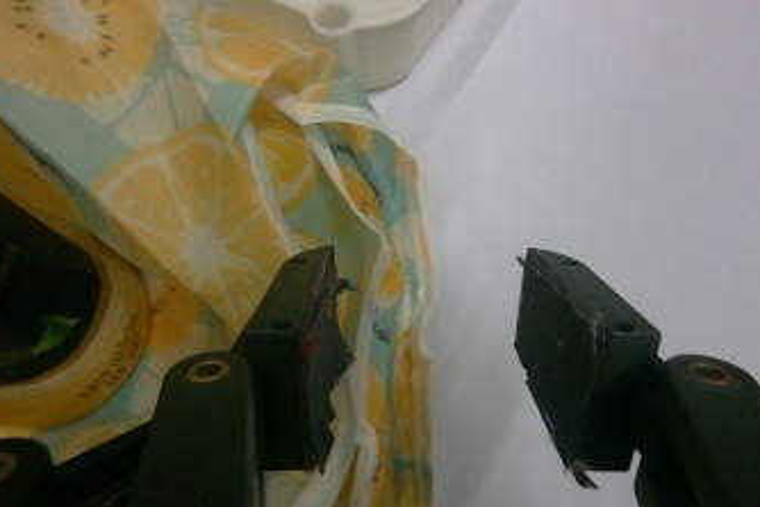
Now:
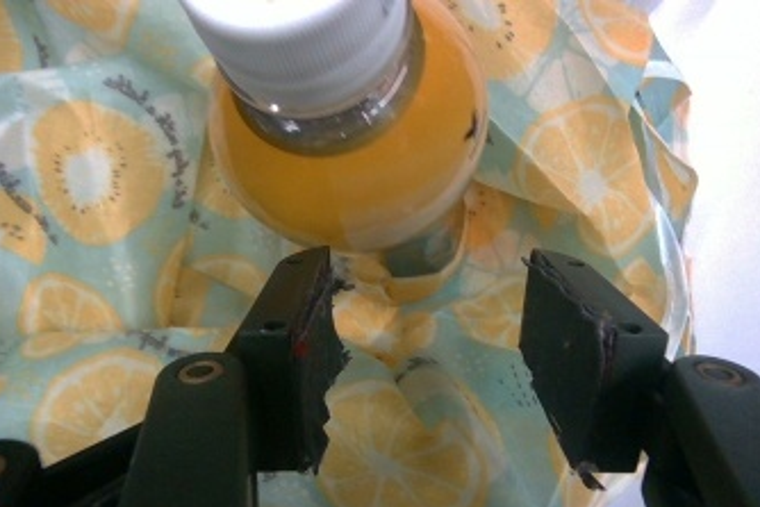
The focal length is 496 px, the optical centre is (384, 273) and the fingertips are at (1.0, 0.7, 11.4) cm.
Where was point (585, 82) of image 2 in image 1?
[189, 107]
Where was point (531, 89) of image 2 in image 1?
[124, 118]
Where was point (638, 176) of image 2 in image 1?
[267, 231]
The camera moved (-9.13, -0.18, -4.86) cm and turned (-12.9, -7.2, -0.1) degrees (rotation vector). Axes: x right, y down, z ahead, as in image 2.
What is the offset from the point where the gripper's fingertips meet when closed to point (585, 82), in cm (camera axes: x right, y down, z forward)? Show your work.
Match in image 1: (189, 107)
Lens distortion: small
Corrected for the turn = (189, 107) rotated by (12.9, 7.2, 0.1) degrees = (242, -19)
Shift in x = 242 − 585 = -343 px
Pixels from centre = 242 − 384 = -142 px
Depth = (focal length × move right − pixels from centre × move ahead) / shift = (496 × (-9.13) − (-142) × (-4.86)) / (-343) = (-4528.48 − 690.12) / (-343) = -5218.6 / (-343) = 15.2 cm
Right of the camera = (x − centre x) × depth / focal length = (585 − 384) × 15.2 / 496 = 6.2 cm
Down from the camera = (y − centre y) × depth / focal length = (82 − 273) × 15.2 / 496 = -5.9 cm
Offset = (right, down, depth) − fingertips = (6.2, -5.9, 15.2) − (1.0, 0.7, 11.4) = (5.2, -6.6, 3.8) cm
Would closing now pinch that exact spot? no
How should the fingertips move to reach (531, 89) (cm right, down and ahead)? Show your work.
Match in image 1: (124, 118)
Lens distortion: small
Corrected for the turn = (124, 118) rotated by (12.9, 7.2, 0.1) degrees = (178, -3)
Shift in x = 178 − 531 = -353 px
Pixels from centre = 178 − 384 = -206 px
Depth = (focal length × move right − pixels from centre × move ahead) / shift = (496 × (-9.13) − (-206) × (-4.86)) / (-353) = (-4528.48 − 1001.16) / (-353) = -5529.64 / (-353) = 15.7 cm
Right of the camera = (x − centre x) × depth / focal length = (531 − 384) × 15.7 / 496 = 4.7 cm
Down from the camera = (y − centre y) × depth / focal length = (89 − 273) × 15.7 / 496 = -5.8 cm
Offset = (right, down, depth) − fingertips = (4.7, -5.8, 15.7) − (1.0, 0.7, 11.4) = (3.7, -6.5, 4.3) cm
Would closing now pinch that exact spot? no
